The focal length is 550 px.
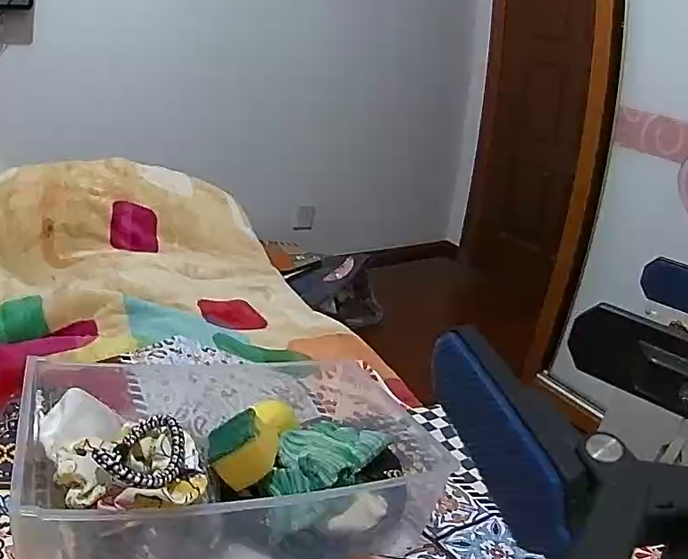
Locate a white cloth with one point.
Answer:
[69, 415]

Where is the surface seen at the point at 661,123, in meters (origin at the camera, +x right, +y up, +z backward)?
(0.808, 0.325, -1.147)

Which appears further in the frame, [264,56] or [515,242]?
[515,242]

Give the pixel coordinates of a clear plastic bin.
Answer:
[120,526]

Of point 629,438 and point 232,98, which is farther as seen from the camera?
point 232,98

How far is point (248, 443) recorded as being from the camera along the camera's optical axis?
1.005 ft

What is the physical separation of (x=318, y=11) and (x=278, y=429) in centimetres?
174.4

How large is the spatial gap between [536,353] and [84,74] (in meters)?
1.57

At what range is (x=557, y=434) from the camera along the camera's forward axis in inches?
3.60

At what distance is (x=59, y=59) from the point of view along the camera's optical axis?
1.34 metres

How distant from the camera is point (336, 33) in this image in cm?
185.1

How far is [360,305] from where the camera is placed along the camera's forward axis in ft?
6.05

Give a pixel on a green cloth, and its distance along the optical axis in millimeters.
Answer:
(318, 459), 334 millimeters

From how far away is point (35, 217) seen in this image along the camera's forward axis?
29.49 inches

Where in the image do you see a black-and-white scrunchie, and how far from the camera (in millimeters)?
(146,456), 273 millimeters

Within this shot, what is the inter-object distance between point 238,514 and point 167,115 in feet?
5.20

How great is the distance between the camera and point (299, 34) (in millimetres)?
1770

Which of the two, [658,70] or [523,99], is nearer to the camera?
[658,70]

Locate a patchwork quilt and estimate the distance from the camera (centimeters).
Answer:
[67, 260], 74.7 centimeters

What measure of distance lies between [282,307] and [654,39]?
110.1 cm

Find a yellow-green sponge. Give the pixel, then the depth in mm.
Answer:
(251, 432), 313 mm

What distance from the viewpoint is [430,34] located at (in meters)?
2.11

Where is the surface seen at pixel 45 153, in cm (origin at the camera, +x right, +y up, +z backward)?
(-89.2, 36.5, -143.5)
